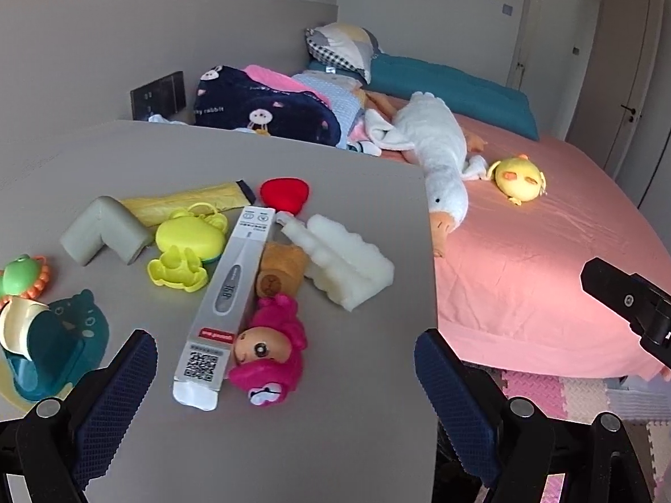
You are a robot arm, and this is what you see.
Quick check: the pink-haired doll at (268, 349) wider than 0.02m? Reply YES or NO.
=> YES
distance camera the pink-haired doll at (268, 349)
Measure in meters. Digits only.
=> 0.177
